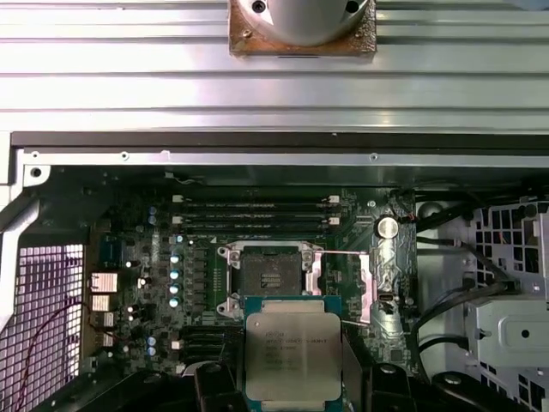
Q1. I want to know how far the processor chip is from the camera. I need it in inches. Just the number.
A1. 5.9

Q2. For this image, determine the depth of the spot at pixel <194, 27>. I need it in inches. Just the number.
A2. 14.6

Q3. Work out how far the spot at pixel <430, 202> is from the camera's viewpoint. I need it in inches. Just the number.
A3. 13.9

